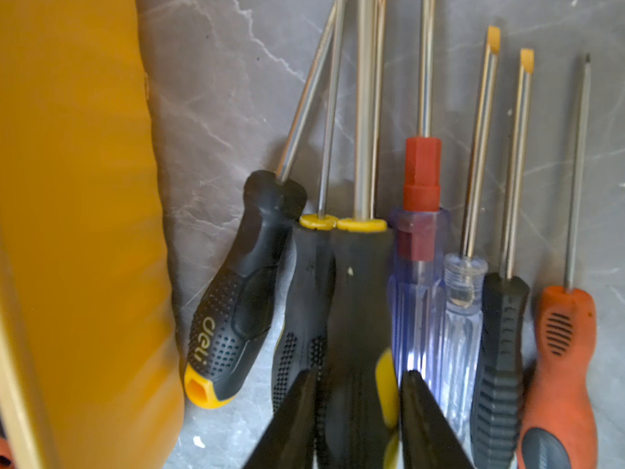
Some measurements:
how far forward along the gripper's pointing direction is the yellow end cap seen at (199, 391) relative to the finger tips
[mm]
8 millimeters
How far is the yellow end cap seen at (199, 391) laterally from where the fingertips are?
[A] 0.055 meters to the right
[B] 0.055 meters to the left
[B] 0.055 meters to the left
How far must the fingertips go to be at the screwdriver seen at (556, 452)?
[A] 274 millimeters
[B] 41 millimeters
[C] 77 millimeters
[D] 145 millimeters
[C] 77 millimeters
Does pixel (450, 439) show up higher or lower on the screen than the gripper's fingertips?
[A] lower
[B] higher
[A] lower
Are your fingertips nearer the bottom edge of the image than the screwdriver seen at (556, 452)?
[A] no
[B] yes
[A] no
